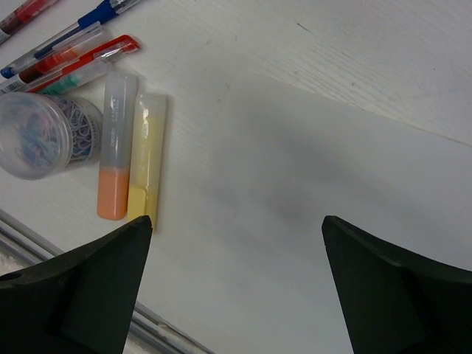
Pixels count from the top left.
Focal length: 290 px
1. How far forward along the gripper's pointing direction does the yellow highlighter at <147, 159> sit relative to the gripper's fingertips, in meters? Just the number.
0.080
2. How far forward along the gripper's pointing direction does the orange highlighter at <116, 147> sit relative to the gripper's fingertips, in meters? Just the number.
0.089
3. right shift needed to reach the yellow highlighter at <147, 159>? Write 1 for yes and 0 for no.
0
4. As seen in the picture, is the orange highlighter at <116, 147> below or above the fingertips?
above
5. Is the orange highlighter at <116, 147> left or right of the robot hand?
left
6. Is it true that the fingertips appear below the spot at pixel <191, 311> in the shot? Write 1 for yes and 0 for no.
0
